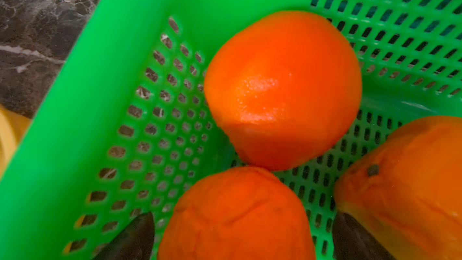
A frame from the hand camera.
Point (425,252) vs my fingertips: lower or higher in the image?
lower
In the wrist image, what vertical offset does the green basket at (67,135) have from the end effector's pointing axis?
up by 50 mm
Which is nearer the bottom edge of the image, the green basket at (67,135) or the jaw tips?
the jaw tips
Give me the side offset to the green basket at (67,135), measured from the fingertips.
left by 53 mm
